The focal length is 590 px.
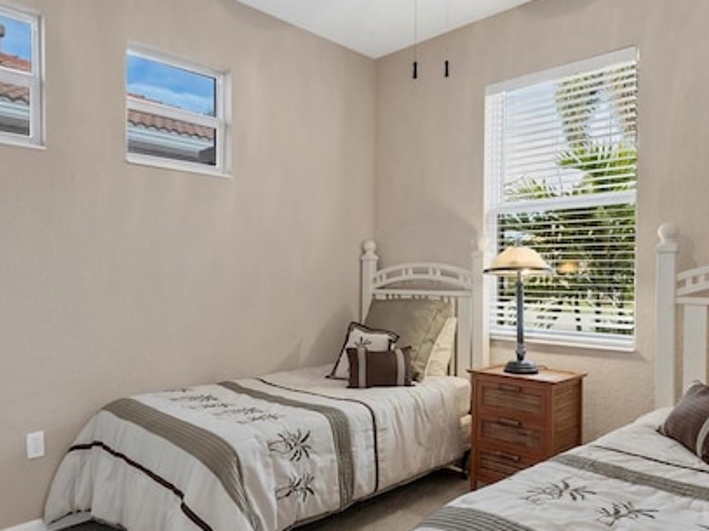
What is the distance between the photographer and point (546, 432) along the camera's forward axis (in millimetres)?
2958

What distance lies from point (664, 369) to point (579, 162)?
1256 millimetres

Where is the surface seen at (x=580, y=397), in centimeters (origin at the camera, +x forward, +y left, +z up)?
(319, -123, -72)

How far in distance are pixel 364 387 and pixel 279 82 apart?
2050mm

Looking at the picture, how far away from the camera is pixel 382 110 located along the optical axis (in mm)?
4521

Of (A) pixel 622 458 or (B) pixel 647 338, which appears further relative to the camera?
(B) pixel 647 338

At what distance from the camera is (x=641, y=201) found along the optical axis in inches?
124

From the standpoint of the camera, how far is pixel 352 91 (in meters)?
4.40

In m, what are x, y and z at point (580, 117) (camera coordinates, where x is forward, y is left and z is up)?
(3.45, -1.30, 0.84)

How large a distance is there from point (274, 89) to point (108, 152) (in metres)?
1.23

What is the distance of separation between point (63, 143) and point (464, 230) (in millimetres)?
2405

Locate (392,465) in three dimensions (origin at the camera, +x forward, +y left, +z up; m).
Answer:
(2.92, -0.19, -1.01)

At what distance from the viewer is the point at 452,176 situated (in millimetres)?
4020

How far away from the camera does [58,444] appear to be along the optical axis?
2829mm

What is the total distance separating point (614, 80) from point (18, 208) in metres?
3.13

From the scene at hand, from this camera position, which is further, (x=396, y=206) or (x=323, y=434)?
(x=396, y=206)

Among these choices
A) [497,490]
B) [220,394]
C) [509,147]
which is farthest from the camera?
[509,147]

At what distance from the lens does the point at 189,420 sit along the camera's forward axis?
2.53m

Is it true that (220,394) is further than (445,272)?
No

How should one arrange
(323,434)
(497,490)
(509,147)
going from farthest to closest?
1. (509,147)
2. (323,434)
3. (497,490)

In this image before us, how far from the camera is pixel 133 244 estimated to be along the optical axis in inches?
124

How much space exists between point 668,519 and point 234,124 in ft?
9.94

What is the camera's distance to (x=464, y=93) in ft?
13.0
